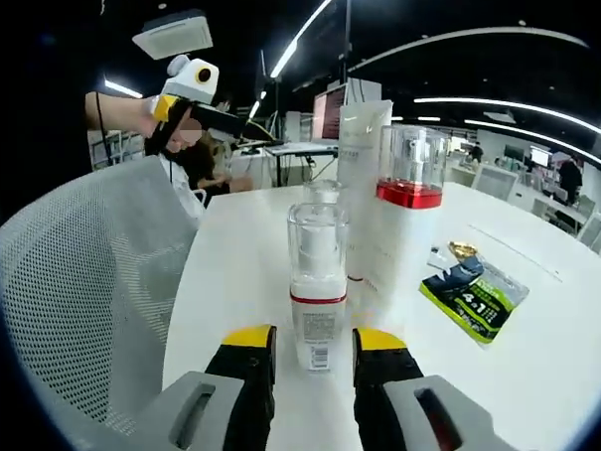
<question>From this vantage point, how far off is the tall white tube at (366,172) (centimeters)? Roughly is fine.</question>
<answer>15</answer>
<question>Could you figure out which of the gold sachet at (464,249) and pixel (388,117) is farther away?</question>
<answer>gold sachet at (464,249)</answer>
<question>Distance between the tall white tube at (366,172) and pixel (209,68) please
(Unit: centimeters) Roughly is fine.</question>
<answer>27</answer>
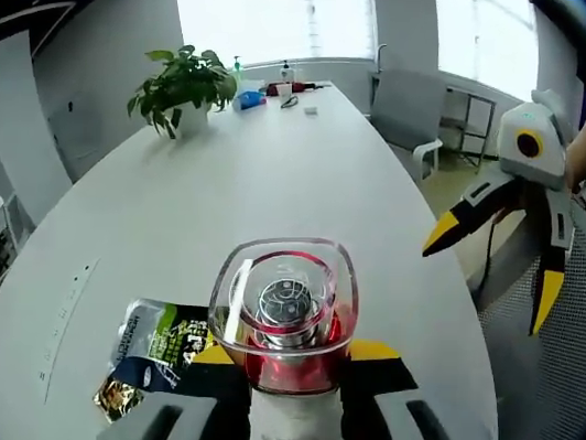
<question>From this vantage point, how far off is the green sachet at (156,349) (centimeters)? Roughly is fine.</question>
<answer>19</answer>
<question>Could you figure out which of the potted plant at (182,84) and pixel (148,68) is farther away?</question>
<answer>pixel (148,68)</answer>
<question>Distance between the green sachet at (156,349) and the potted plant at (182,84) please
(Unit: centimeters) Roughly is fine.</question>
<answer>70</answer>
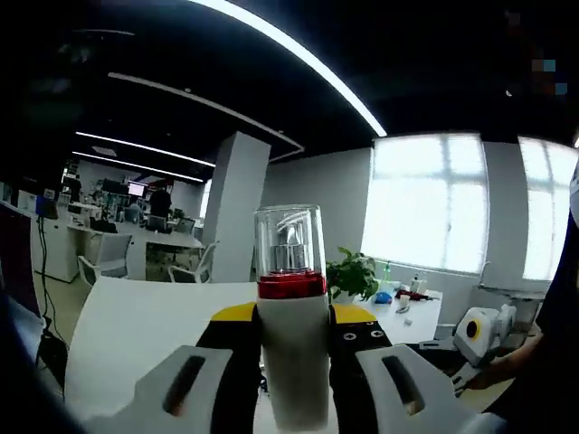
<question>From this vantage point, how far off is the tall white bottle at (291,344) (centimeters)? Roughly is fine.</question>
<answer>8</answer>
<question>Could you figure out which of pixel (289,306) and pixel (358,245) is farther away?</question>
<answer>pixel (358,245)</answer>
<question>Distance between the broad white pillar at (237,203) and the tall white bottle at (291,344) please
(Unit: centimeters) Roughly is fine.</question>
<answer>319</answer>
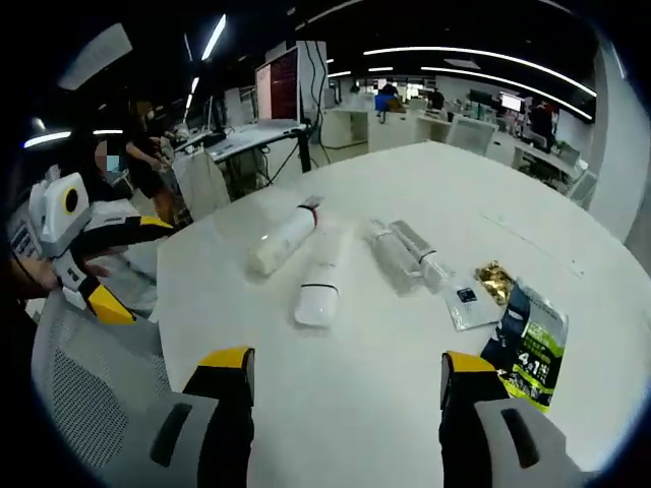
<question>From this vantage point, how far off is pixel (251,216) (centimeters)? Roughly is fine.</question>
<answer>41</answer>
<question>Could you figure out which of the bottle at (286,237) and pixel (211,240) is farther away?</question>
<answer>pixel (211,240)</answer>
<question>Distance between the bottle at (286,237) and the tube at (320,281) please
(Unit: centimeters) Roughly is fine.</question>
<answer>10</answer>
